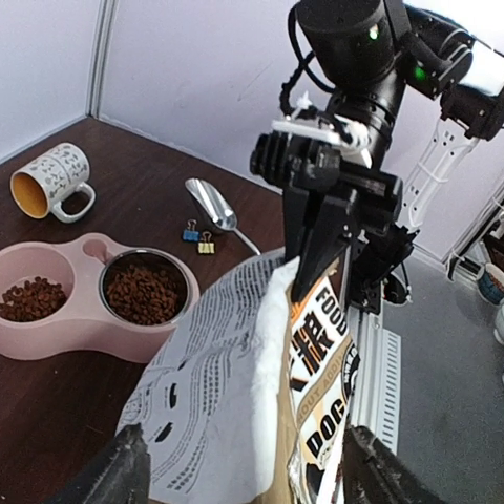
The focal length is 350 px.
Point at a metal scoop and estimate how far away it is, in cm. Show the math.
Location: (215, 207)
Edge pixels: (191, 179), (248, 247)
Span in the image = sqrt((248 - 191)**2 + (247 - 179)**2) = 89 px
True span ~ 15.6 cm
Distance from the camera = focal length * true span / span in the image = 350 * 15.6 / 89 = 61.3 cm
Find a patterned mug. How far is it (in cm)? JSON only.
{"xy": [49, 179], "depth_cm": 47.6}
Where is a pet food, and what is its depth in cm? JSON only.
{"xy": [38, 299], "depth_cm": 39.5}
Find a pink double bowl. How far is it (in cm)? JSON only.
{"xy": [84, 324], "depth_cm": 37.4}
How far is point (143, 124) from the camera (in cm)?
84.1
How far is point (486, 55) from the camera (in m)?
0.284
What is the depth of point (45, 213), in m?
0.501
